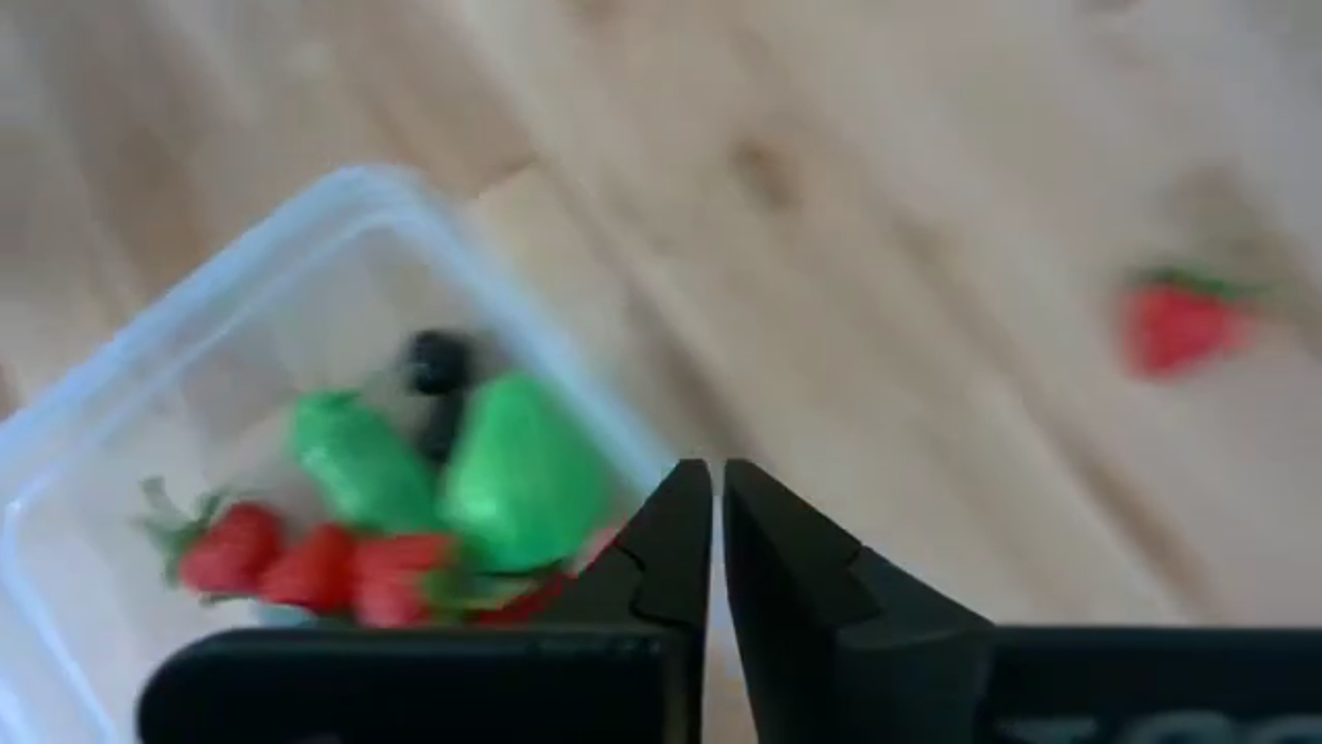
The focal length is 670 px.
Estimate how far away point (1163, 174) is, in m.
0.26
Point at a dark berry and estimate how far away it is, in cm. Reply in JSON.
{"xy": [438, 360], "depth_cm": 23.4}
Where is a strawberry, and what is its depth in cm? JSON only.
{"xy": [310, 577], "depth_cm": 20.8}
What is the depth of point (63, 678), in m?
0.23
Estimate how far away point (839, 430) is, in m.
0.24
